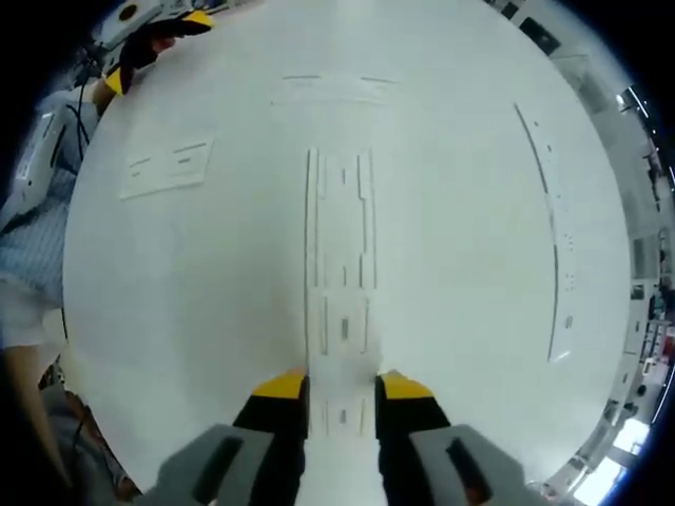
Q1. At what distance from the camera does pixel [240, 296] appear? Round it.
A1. About 5 inches

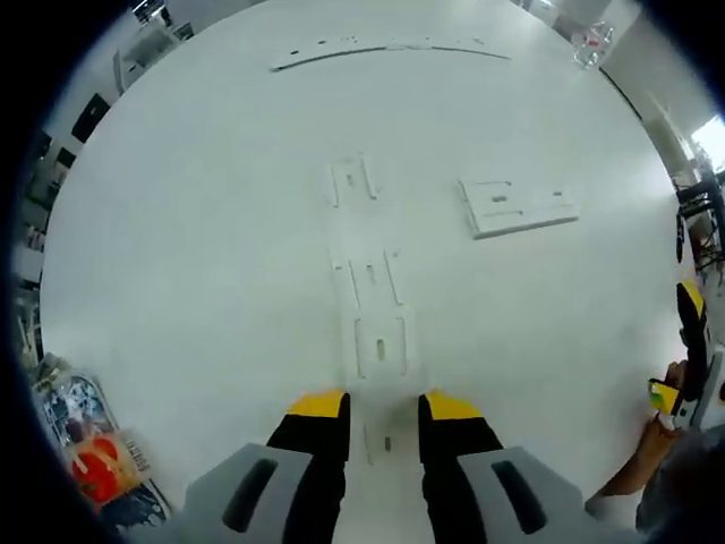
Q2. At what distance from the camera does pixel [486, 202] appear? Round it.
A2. About 6 inches

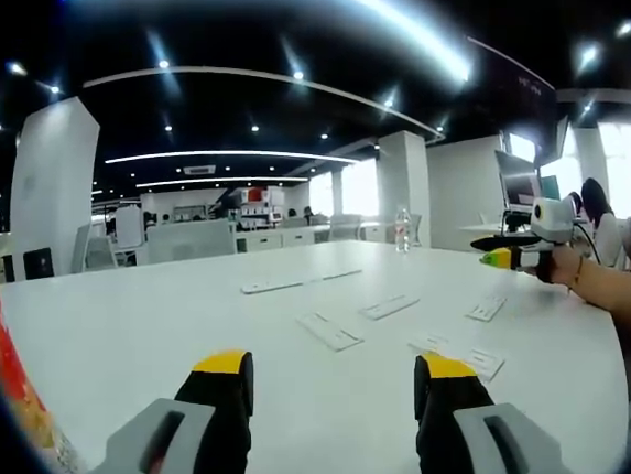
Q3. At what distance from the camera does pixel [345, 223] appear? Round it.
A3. About 108 inches

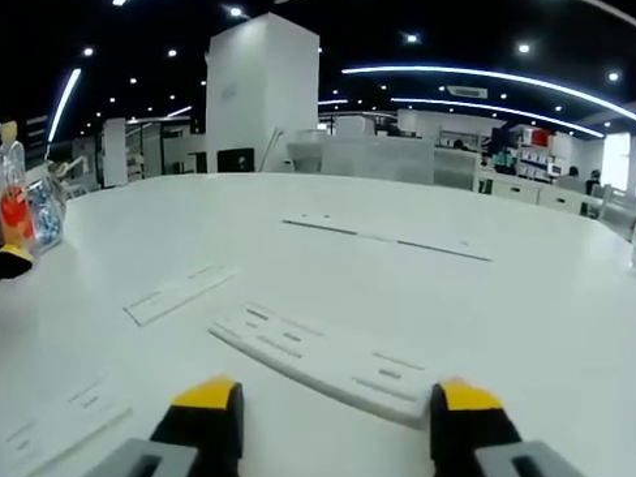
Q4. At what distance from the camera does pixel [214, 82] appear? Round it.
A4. About 106 inches

